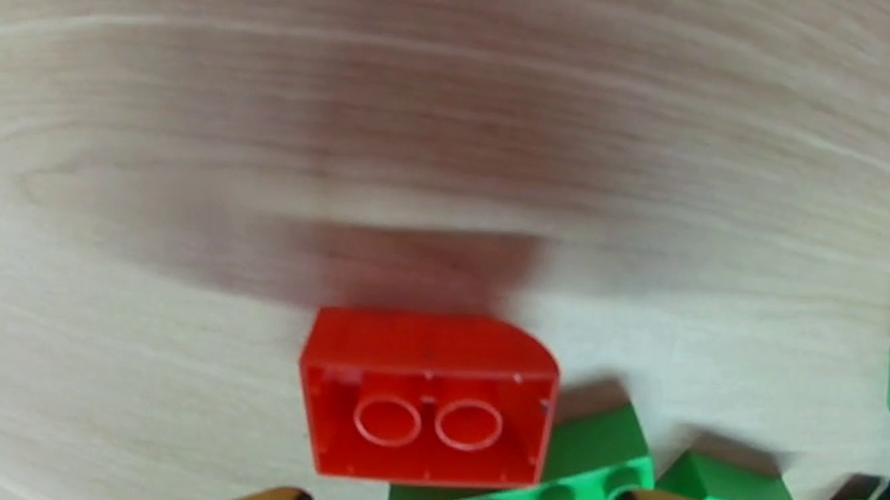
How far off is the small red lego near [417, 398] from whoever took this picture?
approx. 0.102 m
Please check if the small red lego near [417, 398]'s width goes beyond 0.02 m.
yes
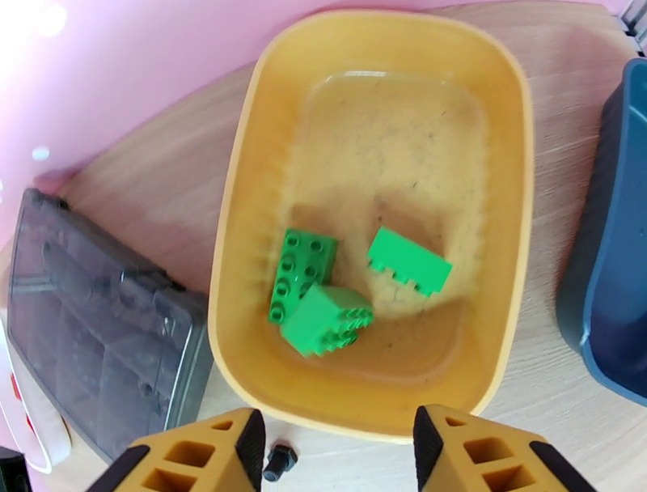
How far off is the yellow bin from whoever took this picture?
approx. 0.227 m
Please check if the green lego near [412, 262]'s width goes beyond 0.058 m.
no
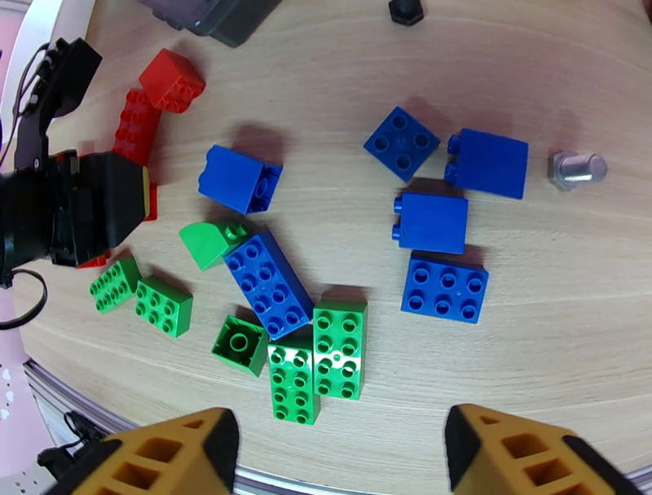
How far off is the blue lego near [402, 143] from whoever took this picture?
approx. 0.180 m
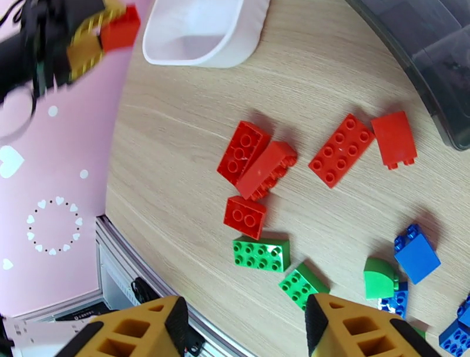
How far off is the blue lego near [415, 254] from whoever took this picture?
approx. 0.161 m
